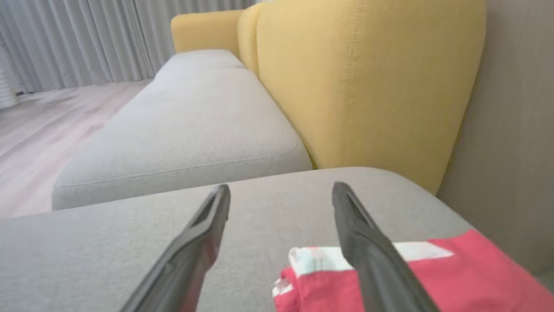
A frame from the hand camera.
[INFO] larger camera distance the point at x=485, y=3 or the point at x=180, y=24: point at x=180, y=24
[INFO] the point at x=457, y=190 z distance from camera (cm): 60
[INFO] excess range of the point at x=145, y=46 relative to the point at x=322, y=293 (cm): 300
